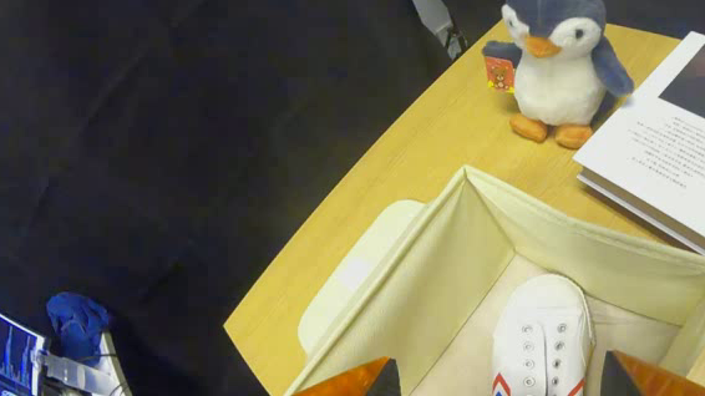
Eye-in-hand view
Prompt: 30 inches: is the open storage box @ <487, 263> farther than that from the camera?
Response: No

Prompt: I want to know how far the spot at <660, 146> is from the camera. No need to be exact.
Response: About 29 centimeters

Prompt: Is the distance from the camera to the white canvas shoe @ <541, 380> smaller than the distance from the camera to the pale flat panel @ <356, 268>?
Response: Yes

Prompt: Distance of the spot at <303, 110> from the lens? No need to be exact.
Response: About 89 centimeters

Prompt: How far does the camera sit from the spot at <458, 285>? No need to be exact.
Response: About 33 centimeters

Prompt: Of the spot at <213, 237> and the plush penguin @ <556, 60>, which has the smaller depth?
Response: The plush penguin @ <556, 60>

